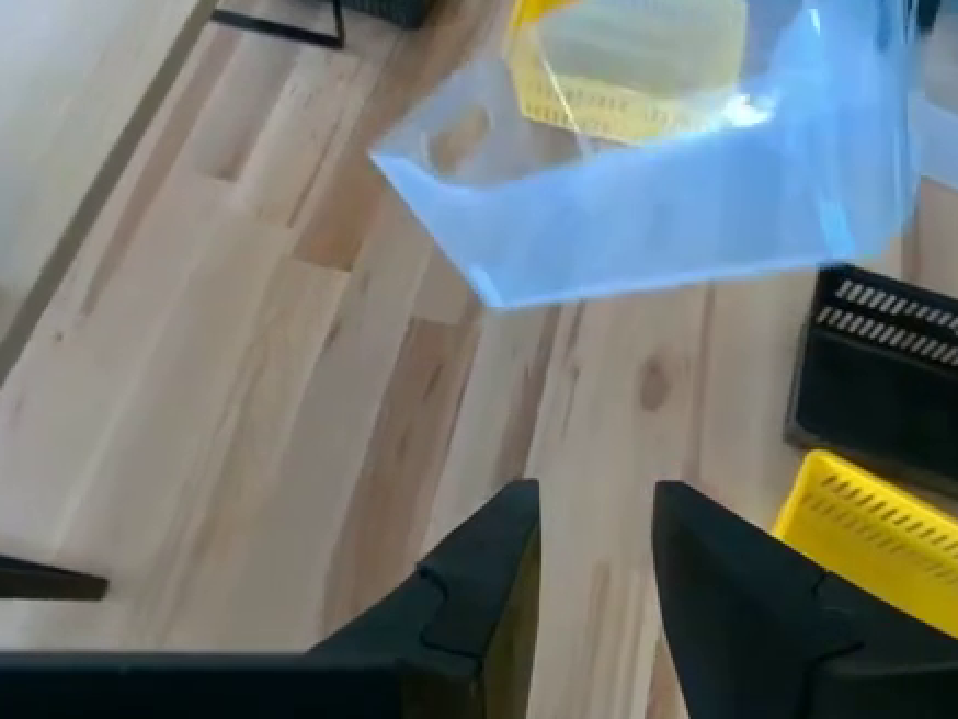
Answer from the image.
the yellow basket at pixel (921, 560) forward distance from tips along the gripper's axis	24.2 cm
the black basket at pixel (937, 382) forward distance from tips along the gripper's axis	33.4 cm
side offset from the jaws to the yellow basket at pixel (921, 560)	right by 19.9 cm
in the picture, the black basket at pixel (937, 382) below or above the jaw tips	above
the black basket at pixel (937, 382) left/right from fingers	right by 24.2 cm
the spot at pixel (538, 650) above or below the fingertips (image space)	below
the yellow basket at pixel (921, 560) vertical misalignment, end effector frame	down by 16.7 cm
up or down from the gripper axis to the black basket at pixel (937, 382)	down
